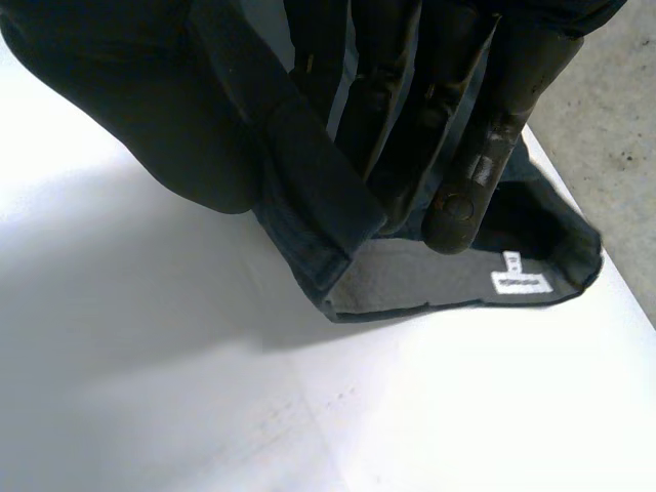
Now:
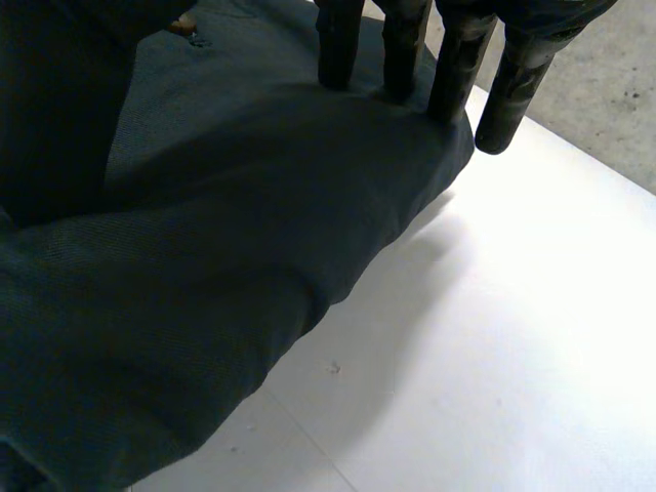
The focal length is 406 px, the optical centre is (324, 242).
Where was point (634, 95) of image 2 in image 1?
[628, 158]
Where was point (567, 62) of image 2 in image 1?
[590, 104]
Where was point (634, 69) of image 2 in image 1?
[639, 135]
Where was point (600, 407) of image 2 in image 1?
[475, 386]
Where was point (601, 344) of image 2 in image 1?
[498, 344]
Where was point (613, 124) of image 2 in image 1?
[601, 175]
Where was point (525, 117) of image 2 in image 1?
[534, 138]
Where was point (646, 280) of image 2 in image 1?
[558, 310]
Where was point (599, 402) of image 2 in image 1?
[476, 382]
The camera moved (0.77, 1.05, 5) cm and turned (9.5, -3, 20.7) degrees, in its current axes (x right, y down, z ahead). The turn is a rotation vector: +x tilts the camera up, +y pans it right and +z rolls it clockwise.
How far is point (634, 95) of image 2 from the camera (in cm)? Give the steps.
Same point in image 1: (628, 158)
Lens distortion: small
Corrected for the turn = (628, 158) rotated by (-9.5, 3, -20.7) degrees = (610, 119)
Shift in x = 610 - 634 = -24 px
Pixels from centre = 610 - 324 = 286 px
Depth = (focal length * move right - pixels from centre * move ahead) / shift = (406 * 0.77 - 286 * 5) / (-24) = (312.62 - 1430) / (-24) = -1117.38 / (-24) = 46.6 cm
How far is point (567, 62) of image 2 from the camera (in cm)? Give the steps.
Same point in image 1: (590, 104)
Lens distortion: small
Corrected for the turn = (590, 104) rotated by (-9.5, 3, -20.7) degrees = (551, 86)
Shift in y = 86 - 62 = 24 px
Pixels from centre = 86 - 242 = -156 px
Depth = (focal length * move down - pixels from centre * move ahead) / shift = (406 * 1.05 - (-156) * 5) / 24 = (426.3 - (-780)) / 24 = 1206.3 / 24 = 50.3 cm
